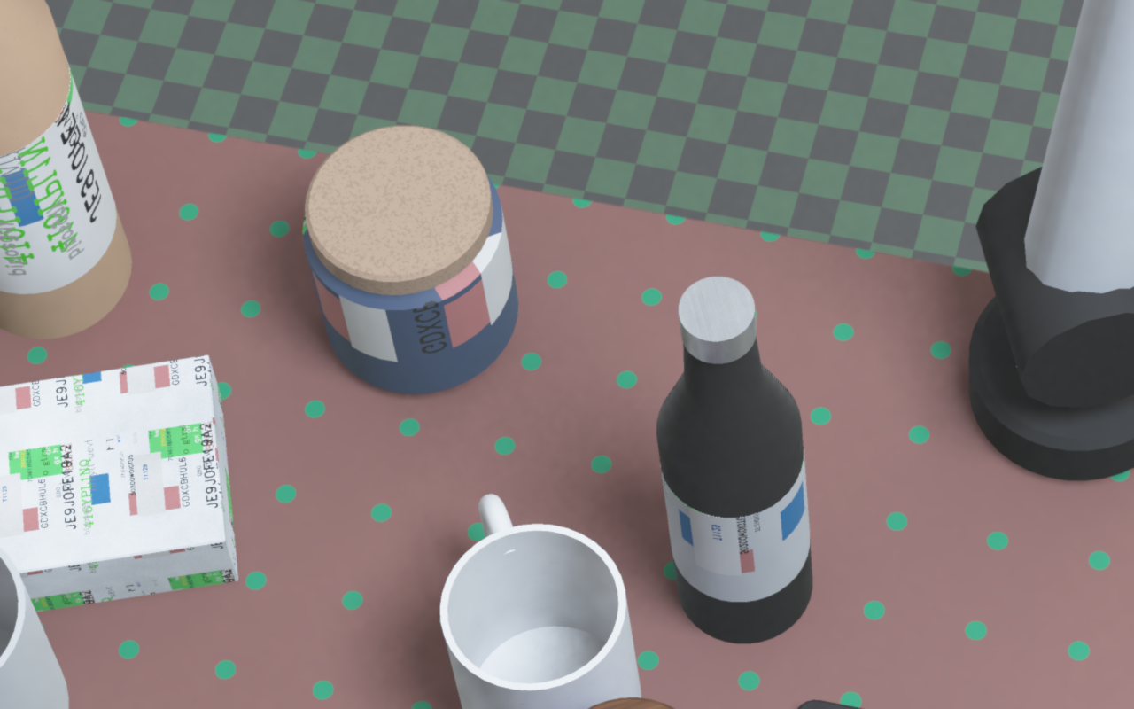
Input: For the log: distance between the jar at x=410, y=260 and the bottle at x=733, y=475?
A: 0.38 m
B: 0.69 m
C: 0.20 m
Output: C
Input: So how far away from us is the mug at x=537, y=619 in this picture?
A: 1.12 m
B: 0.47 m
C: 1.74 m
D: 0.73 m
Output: C
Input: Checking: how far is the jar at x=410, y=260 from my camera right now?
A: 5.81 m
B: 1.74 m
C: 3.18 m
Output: B
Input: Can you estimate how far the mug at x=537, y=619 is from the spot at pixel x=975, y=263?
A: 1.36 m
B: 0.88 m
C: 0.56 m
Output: B
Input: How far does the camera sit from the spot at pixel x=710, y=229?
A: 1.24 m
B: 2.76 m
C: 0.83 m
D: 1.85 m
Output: D
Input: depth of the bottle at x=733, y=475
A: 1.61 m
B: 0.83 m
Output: A
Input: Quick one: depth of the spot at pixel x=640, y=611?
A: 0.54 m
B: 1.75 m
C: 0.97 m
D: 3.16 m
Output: B
